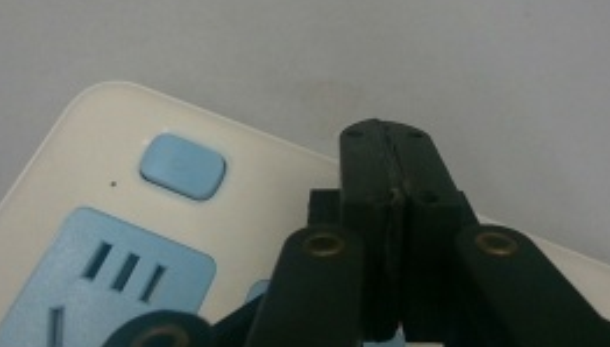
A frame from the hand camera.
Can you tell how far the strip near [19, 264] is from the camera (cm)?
10.7 centimetres.

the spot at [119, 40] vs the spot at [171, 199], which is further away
The spot at [119, 40].

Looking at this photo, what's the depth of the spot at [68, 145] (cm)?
11.6 centimetres.

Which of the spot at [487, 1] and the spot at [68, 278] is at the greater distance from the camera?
The spot at [487, 1].

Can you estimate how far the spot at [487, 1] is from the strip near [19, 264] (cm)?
15.7 centimetres.

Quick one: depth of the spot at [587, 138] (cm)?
15.3 centimetres.

